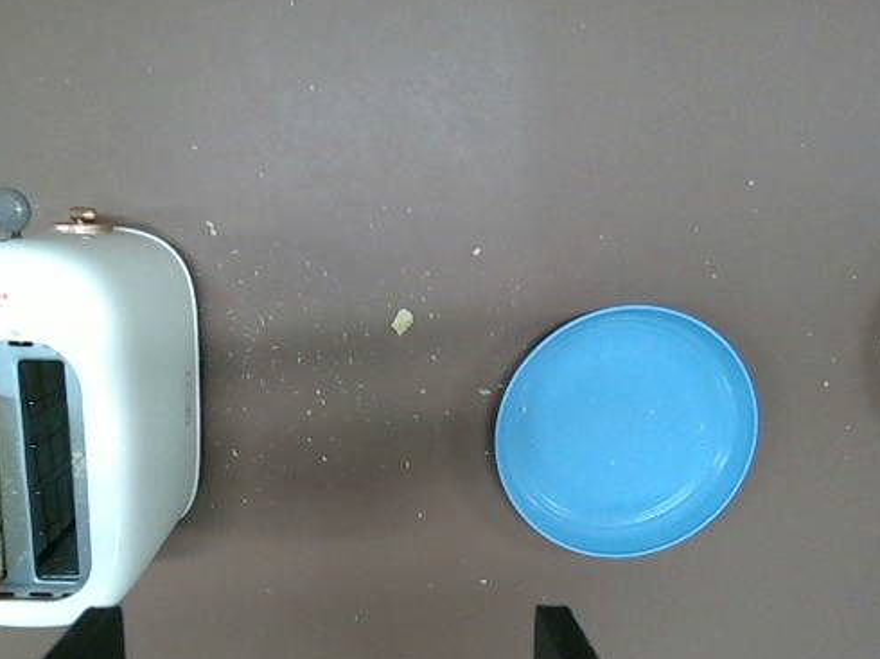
How wide should I open the fingers to get around the blue plate?
=> 196 mm
Which is closest to the camera between the toaster and the blue plate?
=> The toaster
